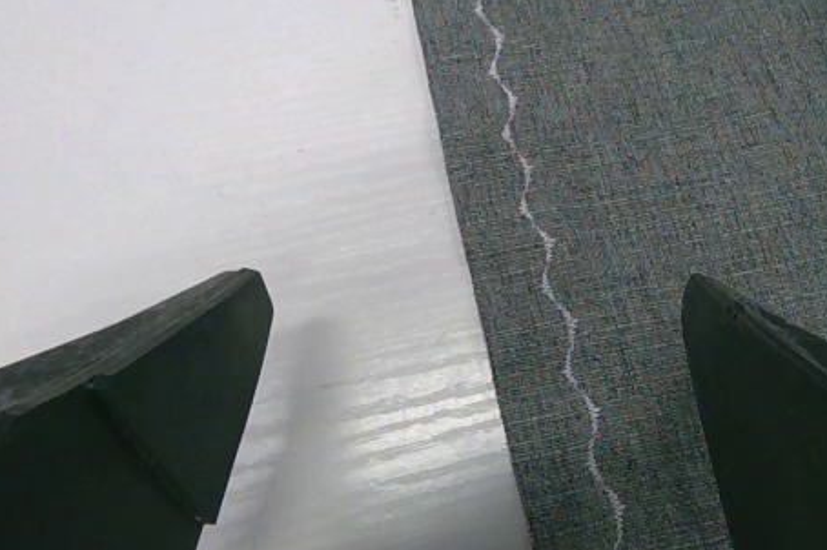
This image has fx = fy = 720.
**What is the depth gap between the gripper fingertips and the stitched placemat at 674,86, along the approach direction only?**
around 7.5 cm

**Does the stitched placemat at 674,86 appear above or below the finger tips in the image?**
above

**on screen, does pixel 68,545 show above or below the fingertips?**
below

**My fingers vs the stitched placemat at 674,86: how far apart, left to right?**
5.5 cm to the right

